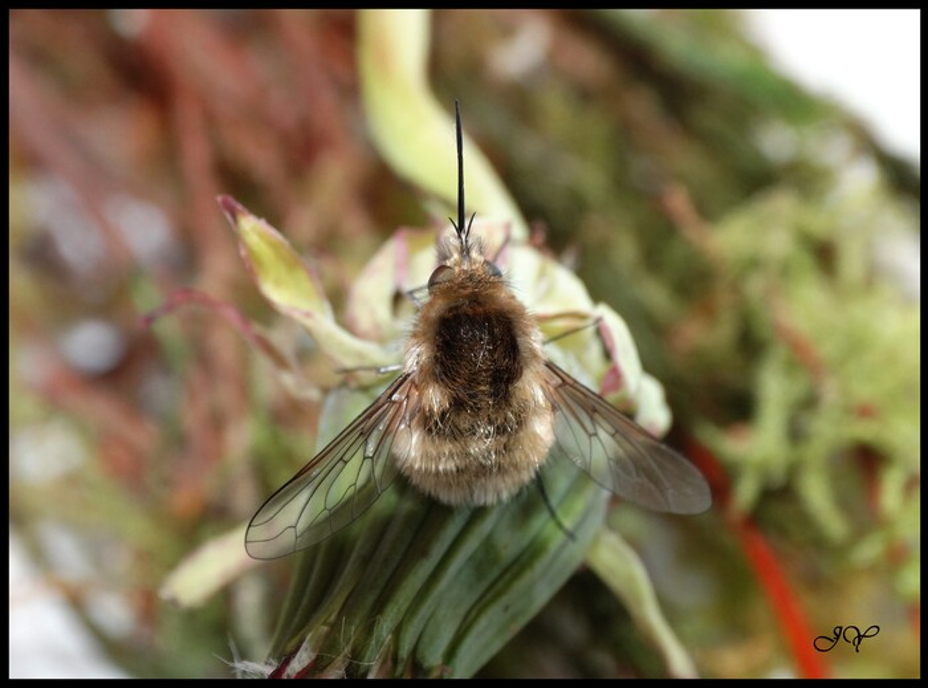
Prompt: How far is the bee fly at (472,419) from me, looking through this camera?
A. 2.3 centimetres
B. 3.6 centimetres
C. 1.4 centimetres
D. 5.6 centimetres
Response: D

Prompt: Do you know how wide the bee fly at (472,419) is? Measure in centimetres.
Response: 1.6 centimetres

